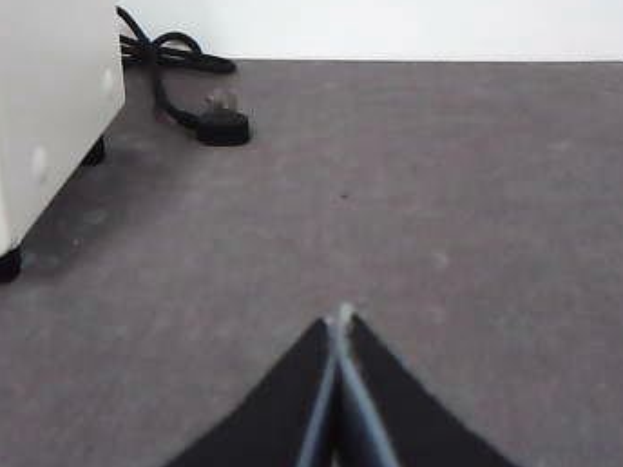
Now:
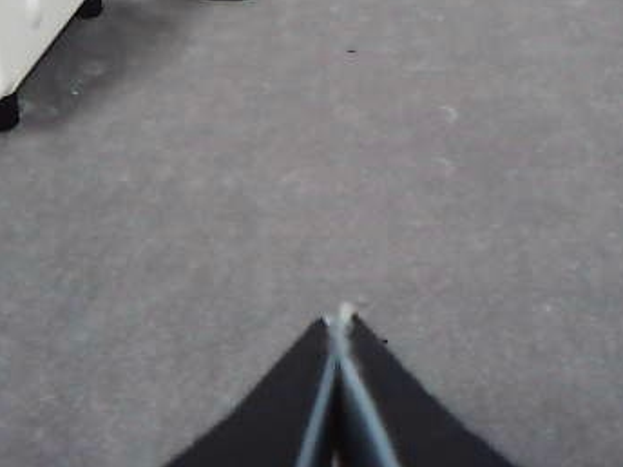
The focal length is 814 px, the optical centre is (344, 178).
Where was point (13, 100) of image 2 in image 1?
[16, 253]
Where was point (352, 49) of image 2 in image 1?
[344, 194]
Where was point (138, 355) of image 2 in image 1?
out of view
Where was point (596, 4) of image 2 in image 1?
[578, 148]
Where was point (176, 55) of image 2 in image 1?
[175, 202]
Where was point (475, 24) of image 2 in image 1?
[463, 168]
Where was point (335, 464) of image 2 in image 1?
on the gripper
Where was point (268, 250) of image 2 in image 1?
hidden
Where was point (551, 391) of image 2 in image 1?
out of view
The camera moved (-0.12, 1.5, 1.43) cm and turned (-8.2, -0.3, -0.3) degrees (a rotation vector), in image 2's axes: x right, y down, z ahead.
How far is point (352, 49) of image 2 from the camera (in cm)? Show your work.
In image 1: (344, 194)
Lens distortion: small
Without the rotation = (344, 194) rotated by (8.2, 0.3, 0.3) degrees = (349, 77)
Shift in y = 77 - 49 = 28 px
Pixels from centre = 77 - 178 = -101 px
Depth = (focal length * move down - pixels from centre * move ahead) / shift = (814 * 1.5 - (-101) * 1.43) / 28 = (1221 - (-144.43)) / 28 = 1365.43 / 28 = 48.8 cm
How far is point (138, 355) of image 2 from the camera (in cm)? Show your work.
In image 1: out of view, so can't triangulate
Depth by eye ~ 28.1 cm
